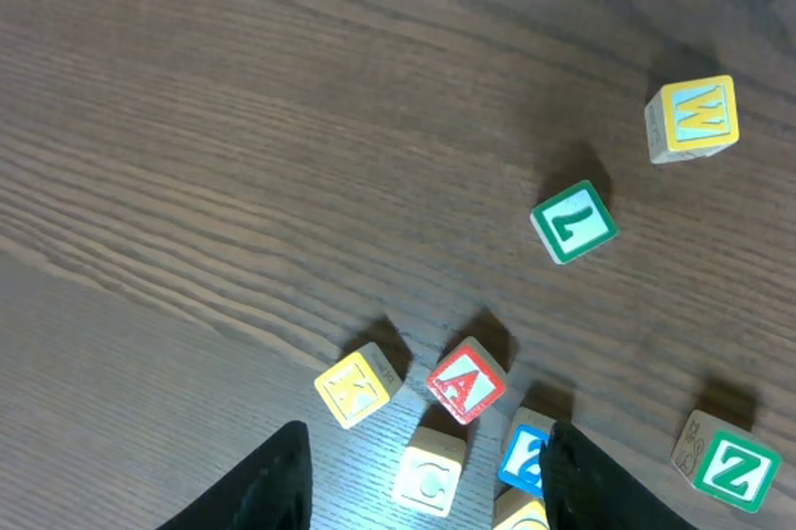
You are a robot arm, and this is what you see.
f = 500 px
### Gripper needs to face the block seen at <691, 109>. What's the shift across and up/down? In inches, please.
4.7 in to the right, 1.7 in up

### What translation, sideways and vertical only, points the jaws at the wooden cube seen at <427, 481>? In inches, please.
0.1 in to the right, 5.0 in down

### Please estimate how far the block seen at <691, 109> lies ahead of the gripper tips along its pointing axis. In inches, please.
about 6.3 in

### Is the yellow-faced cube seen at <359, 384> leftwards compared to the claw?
yes

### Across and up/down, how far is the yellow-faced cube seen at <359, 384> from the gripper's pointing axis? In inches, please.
1.2 in to the left, 3.4 in down

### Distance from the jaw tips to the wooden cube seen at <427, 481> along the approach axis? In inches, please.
about 4.1 in

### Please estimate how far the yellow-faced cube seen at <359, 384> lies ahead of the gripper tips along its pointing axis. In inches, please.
about 5.1 in

